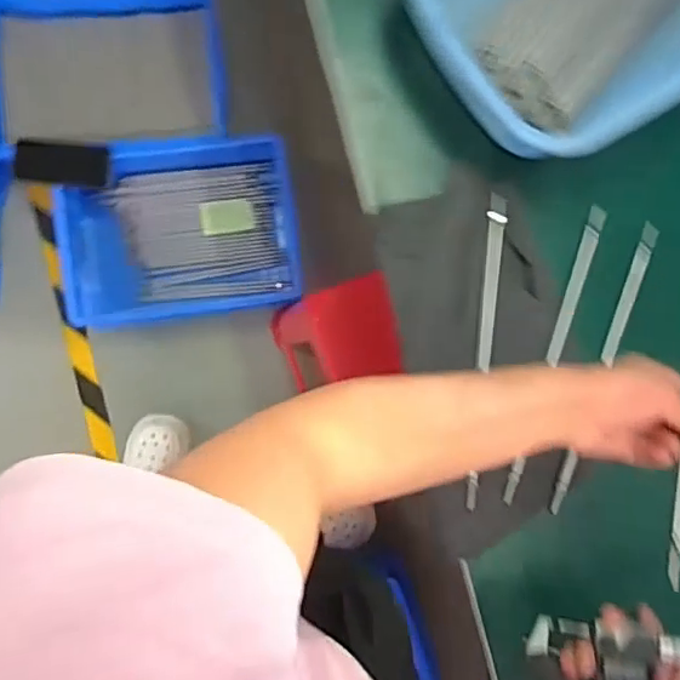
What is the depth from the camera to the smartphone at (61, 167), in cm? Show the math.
Opposite edges: (13, 159), (110, 167)
Actual span across the line of sight: about 17.9 cm
Span in the image = sqrt((110 - 13)^2 + (167 - 159)^2) = 97 px
Focal length: about 690 px
Distance = focal length * actual span / span in the image = 690 * 17.9 / 97 = 127.3 cm
